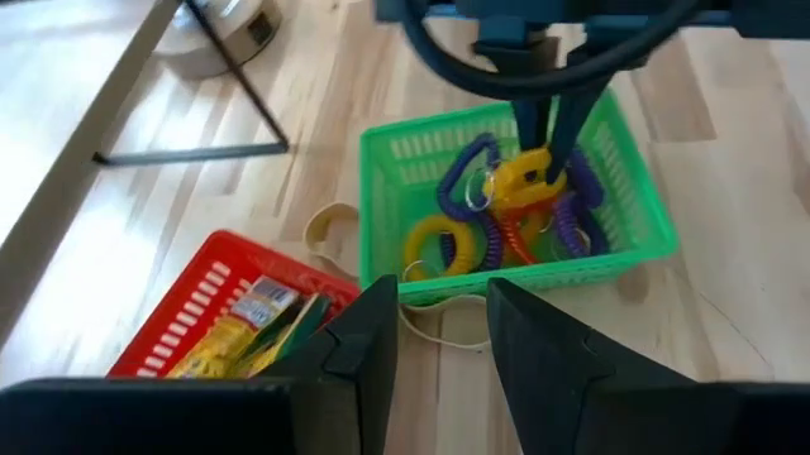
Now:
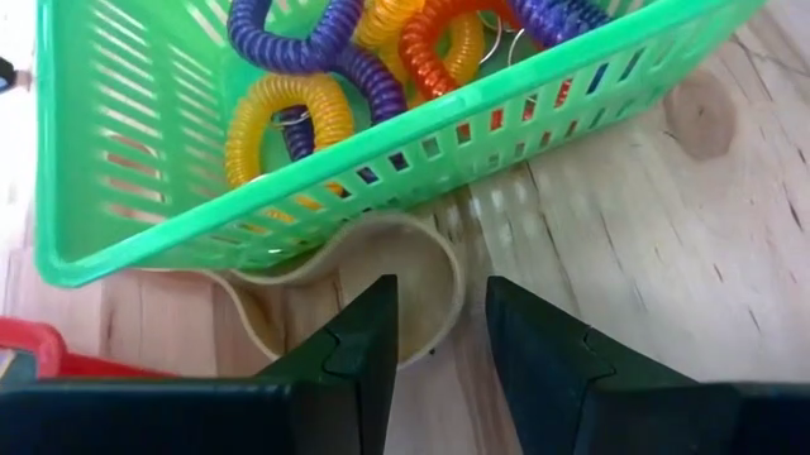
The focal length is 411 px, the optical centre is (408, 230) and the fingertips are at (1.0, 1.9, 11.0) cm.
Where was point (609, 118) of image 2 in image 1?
[589, 280]
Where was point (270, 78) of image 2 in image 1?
[441, 216]
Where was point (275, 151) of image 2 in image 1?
[427, 245]
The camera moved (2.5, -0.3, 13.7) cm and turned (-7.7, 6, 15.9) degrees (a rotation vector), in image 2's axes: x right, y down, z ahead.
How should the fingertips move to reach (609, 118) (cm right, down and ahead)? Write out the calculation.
Match in image 1: (589, 280)
Lens distortion: small
Without the rotation = (589, 280) rotated by (7.7, -6, -15.9) degrees = (539, 181)
Shift in x = 539 − 609 = -70 px
Pixels from centre = 539 − 408 = 131 px
Depth = (focal length × move right − pixels from centre × move ahead) / shift = (411 × 2.5 − 131 × 13.7) / (-70) = (1027.5 − 1794.7) / (-70) = -767.2 / (-70) = 11.0 cm
Right of the camera = (x − centre x) × depth / focal length = (609 − 408) × 11.0 / 411 = 5.4 cm
Down from the camera = (y − centre y) × depth / focal length = (118 − 230) × 11.0 / 411 = -3.0 cm
From the fingertips = (right, down, depth) − fingertips = (5.4, -3.0, 11.0) − (1.0, 1.9, 11.0) = (4.4, -4.9, 0.0) cm
Between the fingers? no
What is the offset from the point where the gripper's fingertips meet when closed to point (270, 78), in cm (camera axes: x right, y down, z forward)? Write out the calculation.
Match in image 1: (441, 216)
Lens distortion: small
Without the rotation = (441, 216) rotated by (7.7, -6, -15.9) degrees = (386, 158)
Shift in x = 386 − 270 = 116 px
Pixels from centre = 386 − 408 = -22 px
Depth = (focal length × move right − pixels from centre × move ahead) / shift = (411 × 2.5 − (-22) × 13.7) / 116 = (1027.5 − (-301.4)) / 116 = 1328.9 / 116 = 11.5 cm
Right of the camera = (x − centre x) × depth / focal length = (270 − 408) × 11.5 / 411 = -3.9 cm
Down from the camera = (y − centre y) × depth / focal length = (78 − 230) × 11.5 / 411 = -4.3 cm
From the fingertips = (right, down, depth) − fingertips = (-3.9, -4.3, 11.5) − (1.0, 1.9, 11.0) = (-4.9, -6.2, 0.5) cm
Between the fingers? no
